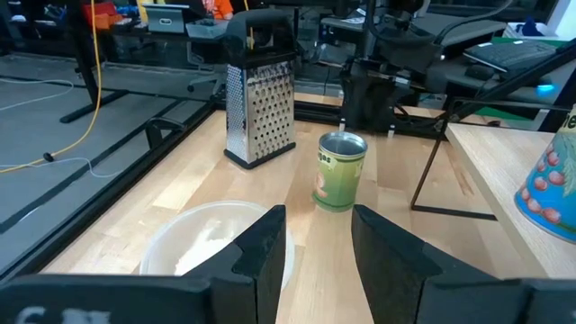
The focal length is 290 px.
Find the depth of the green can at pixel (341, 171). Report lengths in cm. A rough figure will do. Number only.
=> 39
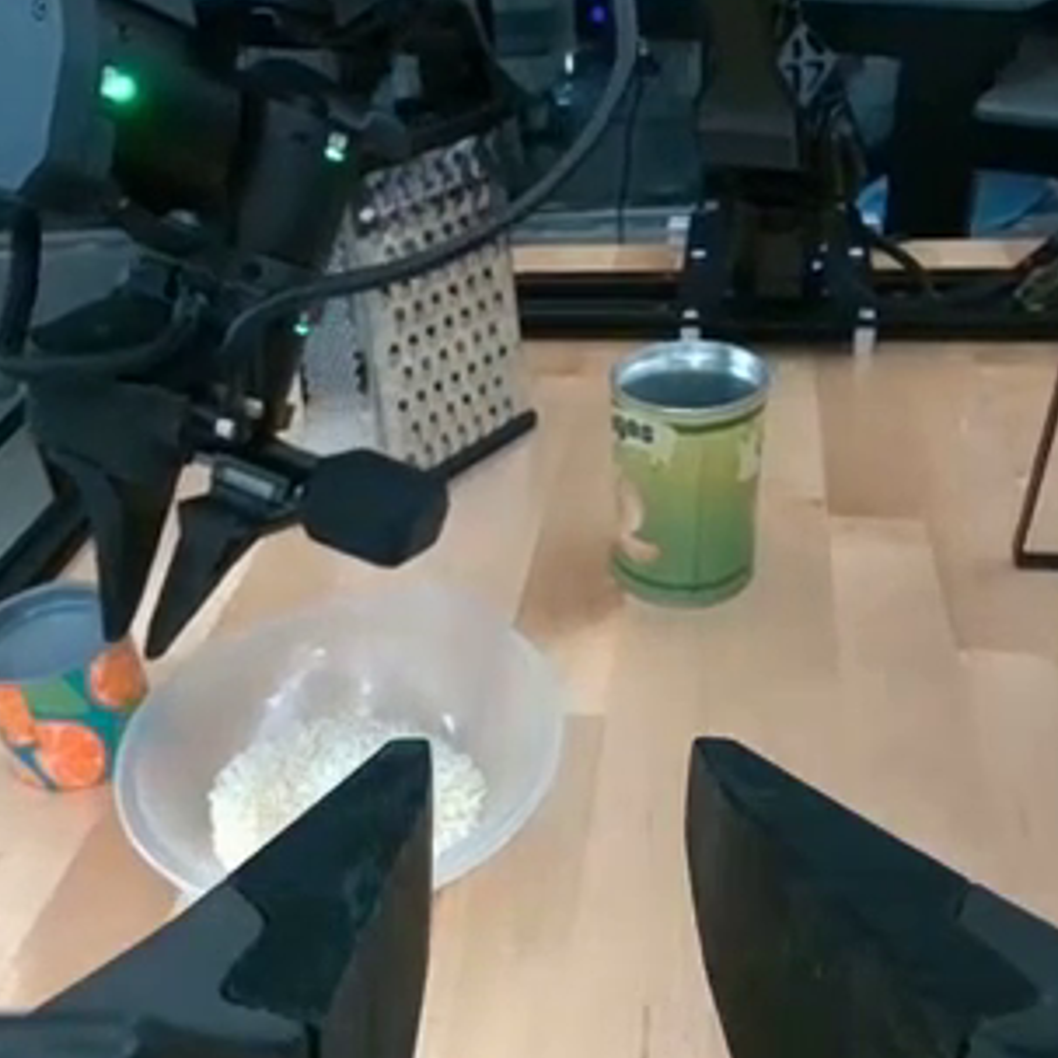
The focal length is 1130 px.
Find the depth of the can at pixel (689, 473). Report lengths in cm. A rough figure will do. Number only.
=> 47
